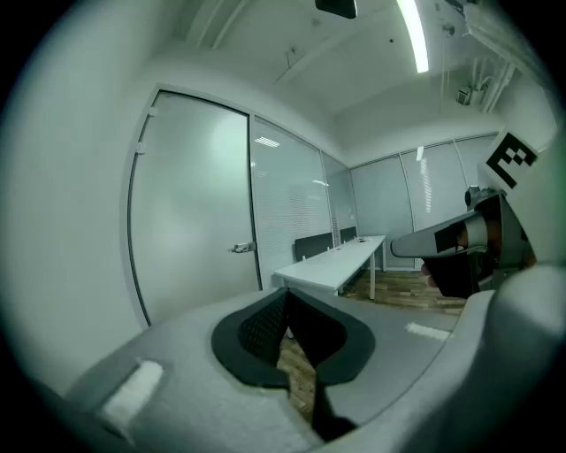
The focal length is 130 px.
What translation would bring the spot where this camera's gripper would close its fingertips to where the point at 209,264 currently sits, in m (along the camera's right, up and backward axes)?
(-0.510, -0.212, -0.694)

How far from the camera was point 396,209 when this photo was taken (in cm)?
201.0

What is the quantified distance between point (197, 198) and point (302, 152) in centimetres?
137.7

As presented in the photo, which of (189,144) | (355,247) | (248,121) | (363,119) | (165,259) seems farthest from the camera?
(363,119)

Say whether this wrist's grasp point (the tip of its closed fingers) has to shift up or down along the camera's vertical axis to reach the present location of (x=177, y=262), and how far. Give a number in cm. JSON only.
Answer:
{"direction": "down", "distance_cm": 17.8}

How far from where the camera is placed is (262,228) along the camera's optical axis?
3.651ft

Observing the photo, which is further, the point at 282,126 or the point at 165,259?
the point at 282,126

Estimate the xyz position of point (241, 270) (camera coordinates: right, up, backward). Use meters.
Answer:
(-0.321, -0.348, -0.954)

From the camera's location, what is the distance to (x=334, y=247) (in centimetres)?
179.4

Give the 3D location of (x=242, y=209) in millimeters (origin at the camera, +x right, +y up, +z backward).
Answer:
(-325, 119, -1012)

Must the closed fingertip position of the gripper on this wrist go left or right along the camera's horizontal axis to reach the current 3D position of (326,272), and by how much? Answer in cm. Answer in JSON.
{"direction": "right", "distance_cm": 31.3}

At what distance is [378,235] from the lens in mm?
2249

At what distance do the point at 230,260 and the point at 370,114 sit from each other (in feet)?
12.287

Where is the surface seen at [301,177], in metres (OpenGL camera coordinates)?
(0.199, 0.560, -1.529)

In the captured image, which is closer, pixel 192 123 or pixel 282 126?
pixel 192 123

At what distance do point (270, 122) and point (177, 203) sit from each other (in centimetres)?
124.7

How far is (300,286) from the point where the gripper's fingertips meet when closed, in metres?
0.945

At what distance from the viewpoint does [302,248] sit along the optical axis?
4.376 feet

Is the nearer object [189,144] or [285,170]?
[189,144]

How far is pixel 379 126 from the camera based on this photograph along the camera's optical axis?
204.9 centimetres

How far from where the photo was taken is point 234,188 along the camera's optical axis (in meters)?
0.979

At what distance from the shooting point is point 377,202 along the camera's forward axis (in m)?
2.276

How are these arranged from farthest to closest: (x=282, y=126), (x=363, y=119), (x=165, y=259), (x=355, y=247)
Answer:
(x=363, y=119)
(x=355, y=247)
(x=282, y=126)
(x=165, y=259)

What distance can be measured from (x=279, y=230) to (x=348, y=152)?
2.665m

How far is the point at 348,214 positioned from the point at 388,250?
1068 mm

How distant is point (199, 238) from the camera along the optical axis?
0.780 m

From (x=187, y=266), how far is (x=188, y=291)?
0.163 metres
